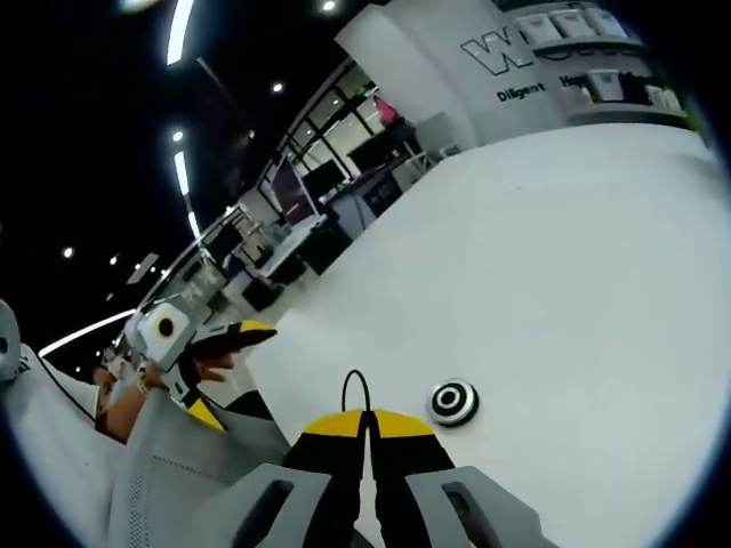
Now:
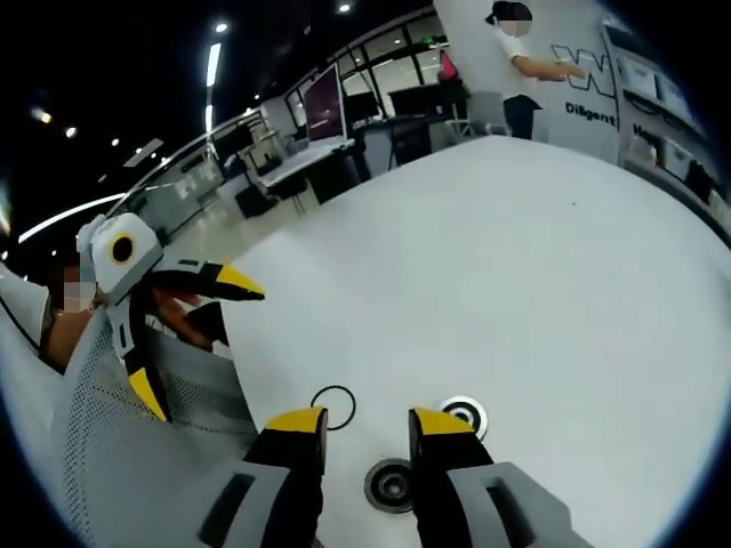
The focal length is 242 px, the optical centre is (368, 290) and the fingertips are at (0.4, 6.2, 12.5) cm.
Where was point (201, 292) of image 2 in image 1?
[231, 349]
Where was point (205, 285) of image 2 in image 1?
[232, 341]
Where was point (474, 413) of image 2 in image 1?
[460, 389]
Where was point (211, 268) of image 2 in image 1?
[234, 327]
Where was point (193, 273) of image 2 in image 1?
[222, 334]
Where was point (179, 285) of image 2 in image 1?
[214, 351]
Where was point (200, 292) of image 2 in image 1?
[231, 349]
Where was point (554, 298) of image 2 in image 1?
[516, 277]
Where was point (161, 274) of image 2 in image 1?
[198, 344]
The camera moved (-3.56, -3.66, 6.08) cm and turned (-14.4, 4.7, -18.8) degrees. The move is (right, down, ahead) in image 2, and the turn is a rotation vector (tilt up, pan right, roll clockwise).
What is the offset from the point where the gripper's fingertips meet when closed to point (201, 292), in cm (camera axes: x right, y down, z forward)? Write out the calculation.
Same point in image 1: (231, 349)
Lens distortion: too large to triangulate
Depth ≈ 19.2 cm
Right of the camera ≈ -16.0 cm
Down from the camera ≈ 0.2 cm
Offset = (right, down, depth) - fingertips = (-16.0, 0.2, 19.2) - (0.4, 6.2, 12.5) = (-16.4, -6.0, 6.7) cm
If I closed now, would that point be between the fingertips? no
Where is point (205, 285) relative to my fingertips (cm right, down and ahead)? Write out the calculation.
Same point in image 1: (232, 341)
Lens distortion: too large to triangulate
Depth ≈ 18.4 cm
Right of the camera ≈ -14.9 cm
Down from the camera ≈ -0.4 cm
Offset = (right, down, depth) - fingertips = (-14.9, -0.4, 18.4) - (0.4, 6.2, 12.5) = (-15.3, -6.6, 5.9) cm
If I closed now, would that point be between the fingertips? no
